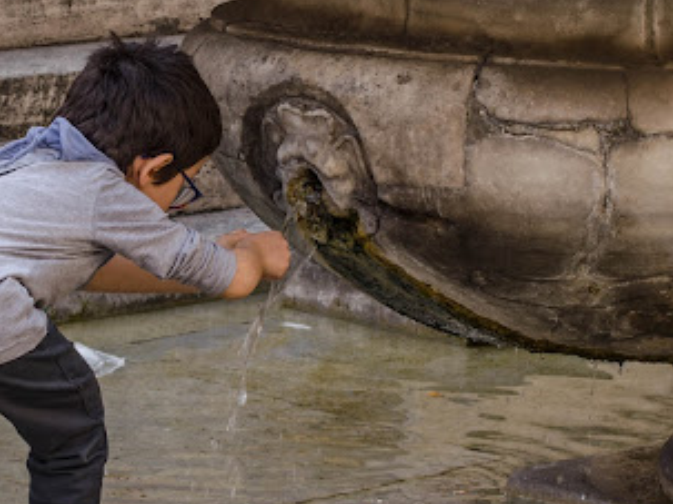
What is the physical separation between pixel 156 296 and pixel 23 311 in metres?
4.02

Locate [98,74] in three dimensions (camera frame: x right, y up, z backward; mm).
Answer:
(-306, 229, -4391)

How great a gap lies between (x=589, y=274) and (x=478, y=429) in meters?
2.20

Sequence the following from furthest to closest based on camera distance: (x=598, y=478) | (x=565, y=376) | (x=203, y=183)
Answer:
1. (x=203, y=183)
2. (x=565, y=376)
3. (x=598, y=478)

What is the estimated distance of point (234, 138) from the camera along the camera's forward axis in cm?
485

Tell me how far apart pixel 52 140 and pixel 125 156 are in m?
0.10

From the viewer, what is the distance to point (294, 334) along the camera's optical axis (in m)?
7.88

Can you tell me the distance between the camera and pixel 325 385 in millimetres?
7206

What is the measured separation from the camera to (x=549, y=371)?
24.0ft

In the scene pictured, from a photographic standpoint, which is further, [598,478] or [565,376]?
[565,376]

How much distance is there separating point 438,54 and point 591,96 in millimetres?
237

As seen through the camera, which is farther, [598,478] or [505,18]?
[598,478]

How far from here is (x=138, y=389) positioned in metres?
7.13

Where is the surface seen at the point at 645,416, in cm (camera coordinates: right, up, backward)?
(61, -33, -681)

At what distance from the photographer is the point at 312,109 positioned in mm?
4600

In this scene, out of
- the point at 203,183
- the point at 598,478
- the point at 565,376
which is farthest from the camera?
the point at 203,183

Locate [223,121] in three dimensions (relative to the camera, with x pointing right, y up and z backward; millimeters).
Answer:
(-161, 187, -4866)

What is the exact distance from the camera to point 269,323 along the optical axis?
805 cm

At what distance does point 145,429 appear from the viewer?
6.66 metres

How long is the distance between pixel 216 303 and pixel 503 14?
13.1ft

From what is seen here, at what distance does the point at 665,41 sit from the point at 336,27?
0.53 metres

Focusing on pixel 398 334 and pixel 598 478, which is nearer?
pixel 598 478

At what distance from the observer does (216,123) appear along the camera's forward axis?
4.45m
